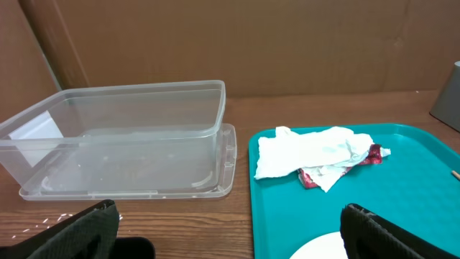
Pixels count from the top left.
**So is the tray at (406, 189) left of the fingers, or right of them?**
Right.

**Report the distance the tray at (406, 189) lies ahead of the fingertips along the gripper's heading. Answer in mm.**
168 millimetres.

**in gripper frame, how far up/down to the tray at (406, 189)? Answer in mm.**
Down by 131 millimetres.

